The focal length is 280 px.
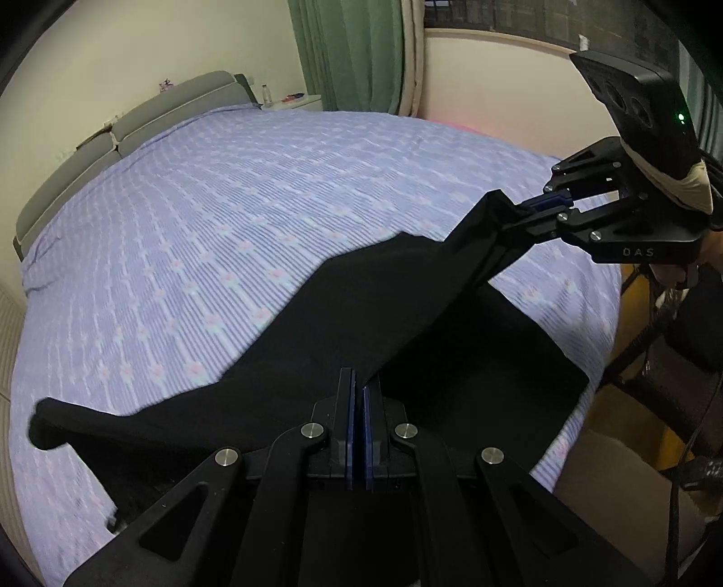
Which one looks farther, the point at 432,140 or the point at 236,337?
the point at 432,140

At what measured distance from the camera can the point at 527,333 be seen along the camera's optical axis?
260 mm

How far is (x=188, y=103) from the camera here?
109.7cm

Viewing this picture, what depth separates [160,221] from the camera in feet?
1.643

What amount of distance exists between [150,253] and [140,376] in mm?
276

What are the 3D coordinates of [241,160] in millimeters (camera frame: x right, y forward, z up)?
(-326, 653, 410)

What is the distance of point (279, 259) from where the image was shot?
0.362 metres

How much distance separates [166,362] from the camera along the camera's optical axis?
0.913 ft

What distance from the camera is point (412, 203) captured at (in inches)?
16.24

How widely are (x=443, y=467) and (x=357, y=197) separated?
43.7cm

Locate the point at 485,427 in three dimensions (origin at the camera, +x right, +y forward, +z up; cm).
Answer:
(10.9, 20.5, -10.5)

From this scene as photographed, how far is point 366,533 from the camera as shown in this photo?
16.6cm

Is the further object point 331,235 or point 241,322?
point 331,235

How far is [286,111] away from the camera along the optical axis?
1.062 metres

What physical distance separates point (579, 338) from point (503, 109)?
4.548 ft

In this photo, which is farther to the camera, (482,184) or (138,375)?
(482,184)

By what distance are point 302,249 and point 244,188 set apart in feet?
0.937
